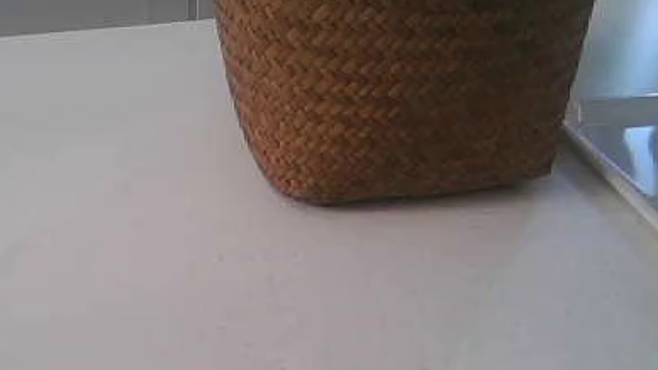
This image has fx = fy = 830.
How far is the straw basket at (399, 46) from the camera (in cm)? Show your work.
True size ≈ 18.4 cm
Edges: (223, 56), (579, 56)
Size in the image = 579 - 223 = 356 px
Depth = focal length * true size / size in the image = 830 * 18.4 / 356 = 42.9 cm
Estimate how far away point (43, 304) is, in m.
0.403
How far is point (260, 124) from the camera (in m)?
0.459
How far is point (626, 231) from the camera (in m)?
0.451
